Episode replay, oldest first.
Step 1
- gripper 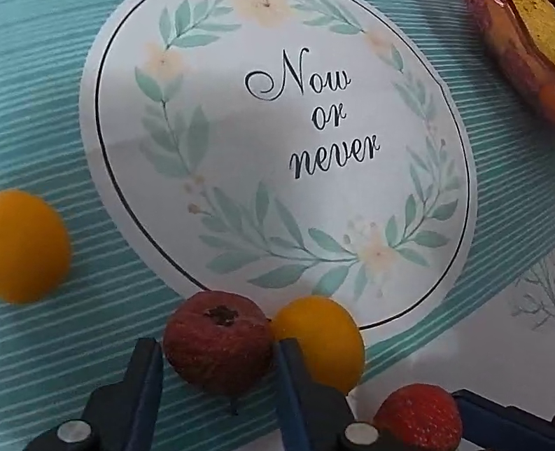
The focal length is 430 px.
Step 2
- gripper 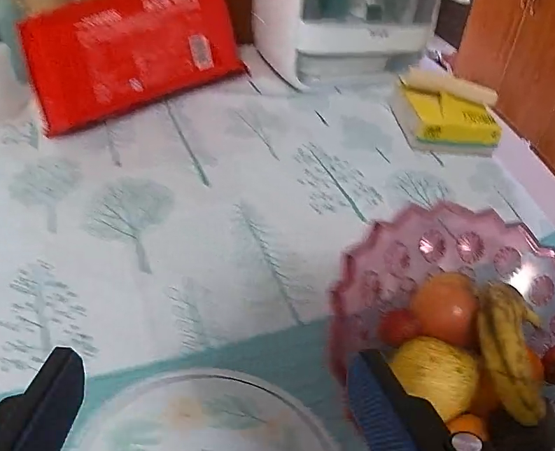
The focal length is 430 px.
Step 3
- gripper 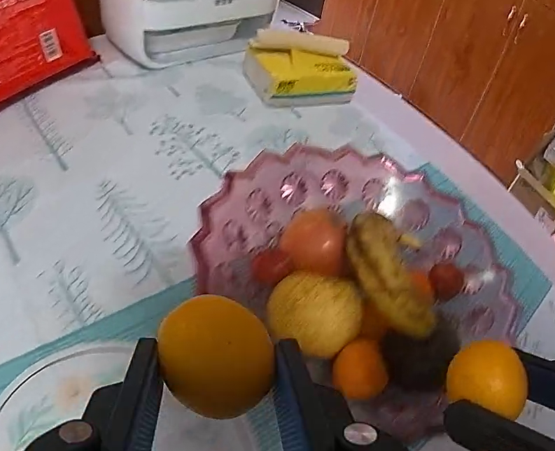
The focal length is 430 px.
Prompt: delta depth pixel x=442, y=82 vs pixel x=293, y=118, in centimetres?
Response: 131.2cm

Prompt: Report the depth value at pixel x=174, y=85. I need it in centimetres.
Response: 56.3cm

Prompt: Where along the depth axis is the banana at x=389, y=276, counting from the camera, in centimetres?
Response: 27.6cm

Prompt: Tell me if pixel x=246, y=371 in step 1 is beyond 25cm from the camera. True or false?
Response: False

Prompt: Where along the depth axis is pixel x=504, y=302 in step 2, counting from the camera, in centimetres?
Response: 27.9cm

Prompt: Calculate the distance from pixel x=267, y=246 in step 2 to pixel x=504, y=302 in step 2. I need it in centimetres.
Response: 22.3cm

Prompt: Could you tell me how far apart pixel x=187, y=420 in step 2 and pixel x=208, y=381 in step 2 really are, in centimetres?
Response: 3.6cm

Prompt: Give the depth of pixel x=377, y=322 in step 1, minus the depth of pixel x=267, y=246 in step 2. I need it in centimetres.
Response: -23.6cm

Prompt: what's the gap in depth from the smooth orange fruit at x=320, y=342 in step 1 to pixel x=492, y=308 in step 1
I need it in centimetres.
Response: 7.4cm

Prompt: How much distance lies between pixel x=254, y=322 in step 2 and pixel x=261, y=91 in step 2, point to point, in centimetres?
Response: 36.4cm

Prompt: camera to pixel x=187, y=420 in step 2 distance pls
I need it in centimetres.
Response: 29.1cm

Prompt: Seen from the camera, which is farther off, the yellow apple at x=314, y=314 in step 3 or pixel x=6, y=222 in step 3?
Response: Pixel x=6, y=222 in step 3

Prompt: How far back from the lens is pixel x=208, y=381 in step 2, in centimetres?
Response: 31.4cm

